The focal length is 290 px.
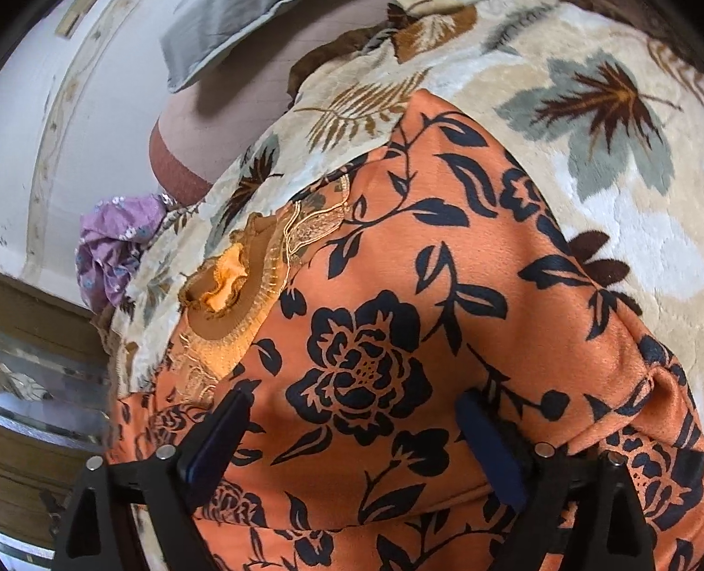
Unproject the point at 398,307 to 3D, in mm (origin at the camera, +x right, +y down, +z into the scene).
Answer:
(22, 10, 129)

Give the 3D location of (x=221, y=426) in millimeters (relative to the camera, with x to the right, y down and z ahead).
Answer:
(-46, 49, 82)

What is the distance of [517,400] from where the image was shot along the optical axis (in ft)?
0.29

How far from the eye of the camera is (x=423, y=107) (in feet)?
0.44

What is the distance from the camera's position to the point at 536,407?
82mm

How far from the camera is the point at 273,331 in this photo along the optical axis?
0.17 metres

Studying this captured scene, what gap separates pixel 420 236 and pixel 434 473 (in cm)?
10.7

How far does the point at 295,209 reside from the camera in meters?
0.21

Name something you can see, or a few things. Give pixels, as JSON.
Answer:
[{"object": "grey pillow", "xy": [225, 27]}]

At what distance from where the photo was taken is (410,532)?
86 millimetres

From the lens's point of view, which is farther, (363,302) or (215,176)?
(215,176)

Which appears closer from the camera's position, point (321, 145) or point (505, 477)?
point (505, 477)

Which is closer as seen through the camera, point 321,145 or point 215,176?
point 321,145

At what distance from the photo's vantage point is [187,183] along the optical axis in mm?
438

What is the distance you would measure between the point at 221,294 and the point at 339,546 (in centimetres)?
23.2

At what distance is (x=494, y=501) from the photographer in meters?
0.08

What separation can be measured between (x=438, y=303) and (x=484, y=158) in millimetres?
74

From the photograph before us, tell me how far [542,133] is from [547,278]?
0.10m
